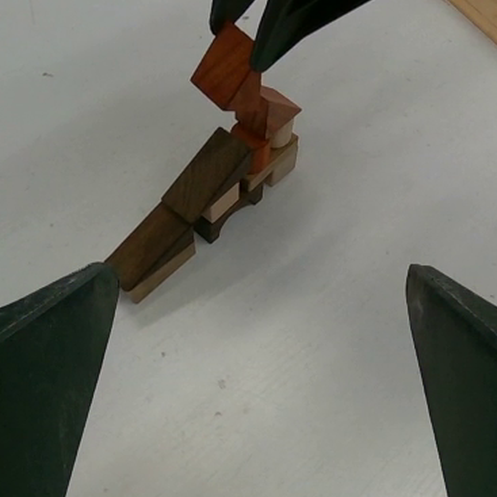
Input: how long the reddish-brown wooden block at 224,69 in real life
I need it in m.
Output: 0.040 metres
